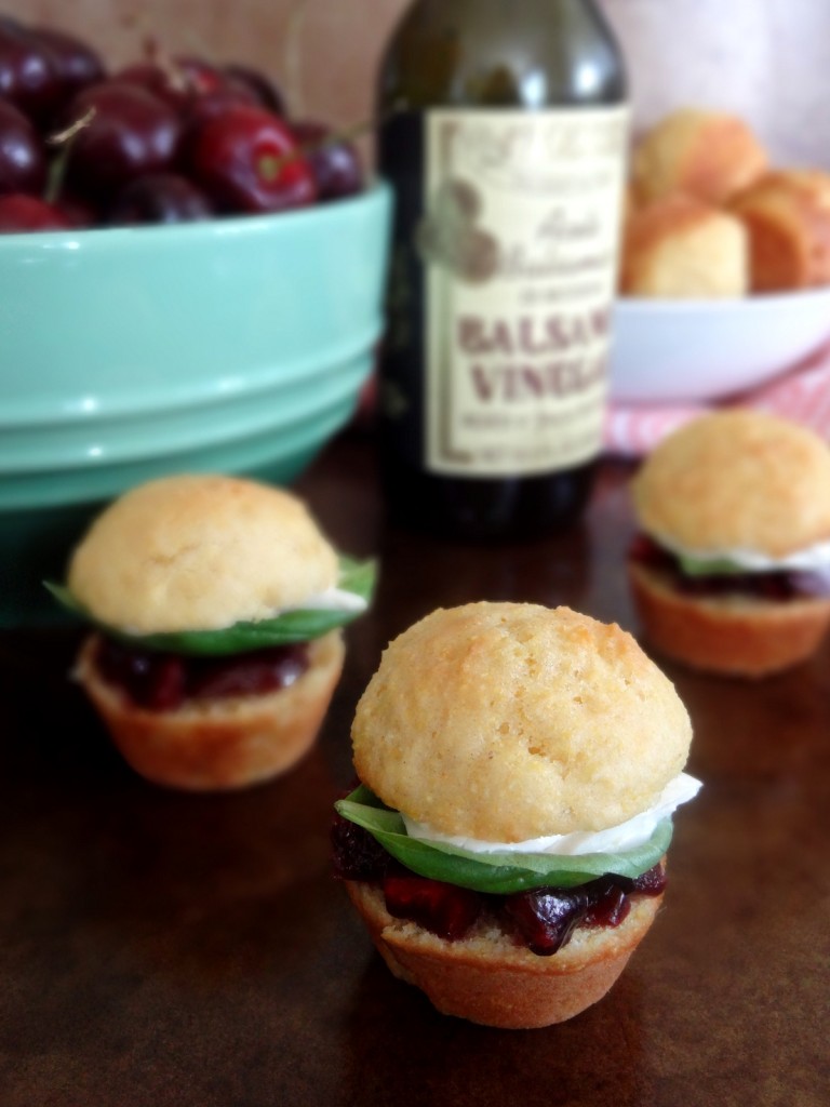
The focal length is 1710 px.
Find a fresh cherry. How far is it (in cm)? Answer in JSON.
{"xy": [250, 162], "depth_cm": 33.9}
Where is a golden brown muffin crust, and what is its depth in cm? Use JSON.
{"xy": [518, 725], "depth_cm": 24.4}
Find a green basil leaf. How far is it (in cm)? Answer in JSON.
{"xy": [494, 865], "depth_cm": 24.0}
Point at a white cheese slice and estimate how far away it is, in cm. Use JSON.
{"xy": [579, 837], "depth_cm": 24.3}
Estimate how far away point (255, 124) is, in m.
0.342
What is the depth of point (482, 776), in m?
0.240
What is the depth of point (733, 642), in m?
0.349
